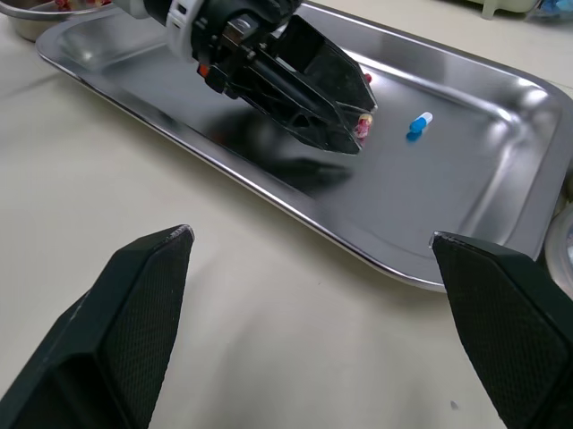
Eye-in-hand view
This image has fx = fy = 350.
> the camera and point x=204, y=144 less than 30 centimeters apart?
(A) Yes
(B) No
A
> i need the depth for point x=302, y=287
(A) 3.3 centimeters
(B) 14.0 centimeters
(C) 8.6 centimeters
(D) 5.3 centimeters
B
> What's the front-to-back distance from point x=264, y=259 to point x=414, y=100, relative to the camera?
(A) 11.0 centimeters
(B) 5.9 centimeters
A
> how far point x=504, y=372 from point x=264, y=259
(A) 9.6 centimeters
(B) 2.2 centimeters
(C) 4.6 centimeters
A
> How far away from the viewer does point x=504, y=372 sit?
(A) 6.9 centimeters
(B) 3.7 centimeters
A
